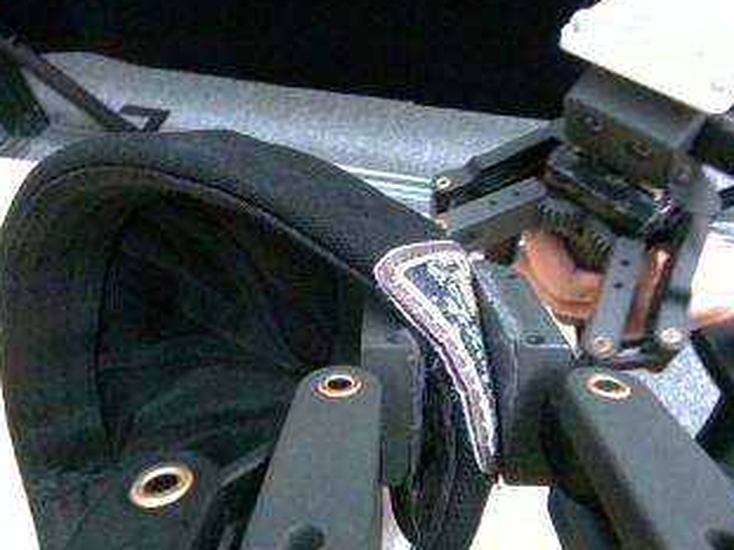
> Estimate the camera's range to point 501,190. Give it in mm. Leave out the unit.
208
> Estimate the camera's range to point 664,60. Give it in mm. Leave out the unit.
155
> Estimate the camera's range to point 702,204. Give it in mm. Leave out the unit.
184
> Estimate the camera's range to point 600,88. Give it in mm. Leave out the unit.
178
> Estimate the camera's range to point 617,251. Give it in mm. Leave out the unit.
184
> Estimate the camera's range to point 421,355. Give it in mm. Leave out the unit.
87
